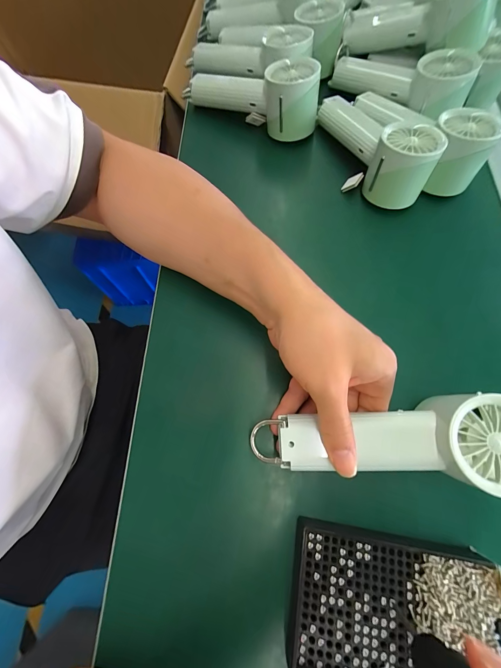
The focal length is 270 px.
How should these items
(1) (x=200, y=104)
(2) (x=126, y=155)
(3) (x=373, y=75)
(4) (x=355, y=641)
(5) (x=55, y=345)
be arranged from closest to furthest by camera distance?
(4) (x=355, y=641) → (2) (x=126, y=155) → (5) (x=55, y=345) → (3) (x=373, y=75) → (1) (x=200, y=104)

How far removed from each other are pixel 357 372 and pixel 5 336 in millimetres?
310

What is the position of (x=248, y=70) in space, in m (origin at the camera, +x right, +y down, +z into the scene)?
(-0.002, -0.343, 0.350)

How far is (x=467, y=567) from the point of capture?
192mm

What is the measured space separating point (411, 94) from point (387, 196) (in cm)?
15.0

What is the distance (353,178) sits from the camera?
0.316 metres

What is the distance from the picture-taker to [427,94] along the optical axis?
0.311 metres

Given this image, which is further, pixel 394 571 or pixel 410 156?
pixel 410 156

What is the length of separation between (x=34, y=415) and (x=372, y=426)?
318 millimetres

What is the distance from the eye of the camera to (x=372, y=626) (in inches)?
7.32

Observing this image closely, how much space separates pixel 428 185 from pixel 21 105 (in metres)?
0.388

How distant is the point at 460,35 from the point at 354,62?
11.3cm

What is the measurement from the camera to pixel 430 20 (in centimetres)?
30.5

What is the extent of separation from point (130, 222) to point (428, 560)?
0.370m

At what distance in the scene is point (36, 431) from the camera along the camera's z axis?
0.896 feet

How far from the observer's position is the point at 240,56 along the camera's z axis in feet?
1.195

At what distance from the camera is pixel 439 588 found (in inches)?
7.42

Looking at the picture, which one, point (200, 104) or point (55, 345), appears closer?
point (55, 345)

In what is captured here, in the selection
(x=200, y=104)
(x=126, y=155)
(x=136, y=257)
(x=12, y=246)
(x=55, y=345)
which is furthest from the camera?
(x=136, y=257)

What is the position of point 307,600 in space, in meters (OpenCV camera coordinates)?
(0.041, 0.189, 0.192)

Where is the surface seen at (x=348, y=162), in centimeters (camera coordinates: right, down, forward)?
(11.9, -20.9, 32.8)

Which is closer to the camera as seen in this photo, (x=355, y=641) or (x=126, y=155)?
(x=355, y=641)

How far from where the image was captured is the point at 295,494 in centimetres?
22.8
